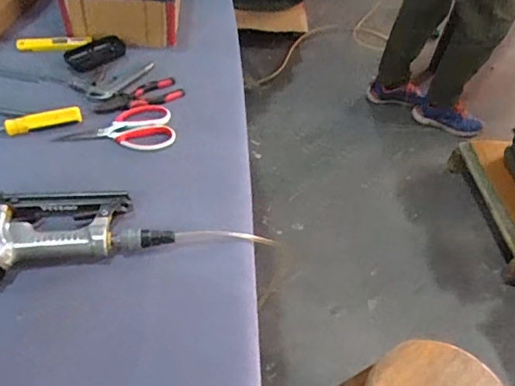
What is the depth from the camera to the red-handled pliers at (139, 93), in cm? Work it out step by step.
Edge pixels: (93, 110), (184, 90)
Actual span parallel to the image plane ≈ 16.4 cm
Span in the image = √((184 − 93)² + (110 − 90)²) = 93 px
Focal length ≈ 480 px
Distance from the camera = focal length × actual span / span in the image = 480 × 16.4 / 93 = 84.6 cm
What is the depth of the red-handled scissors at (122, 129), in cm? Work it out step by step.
Edge pixels: (54, 141), (171, 118)
Actual span parallel to the image plane ≈ 19.5 cm
Span in the image = √((171 − 54)² + (141 − 118)²) = 119 px
Distance from the camera = focal length × actual span / span in the image = 480 × 19.5 / 119 = 78.7 cm
